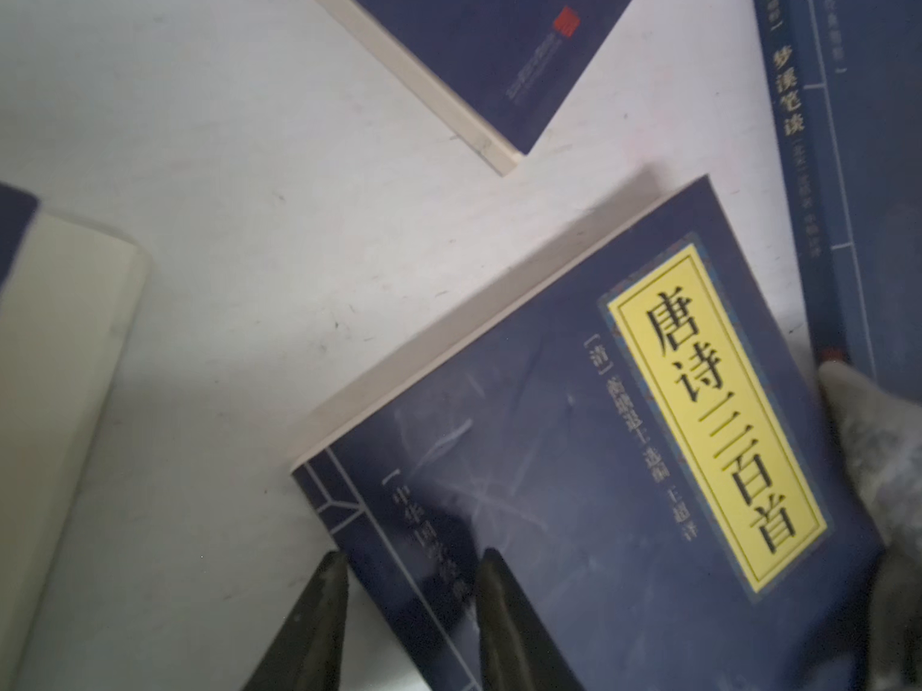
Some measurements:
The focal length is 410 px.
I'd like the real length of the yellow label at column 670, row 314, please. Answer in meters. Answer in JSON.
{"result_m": 0.091}
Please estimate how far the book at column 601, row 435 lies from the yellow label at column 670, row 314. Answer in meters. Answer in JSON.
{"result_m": 0.037}
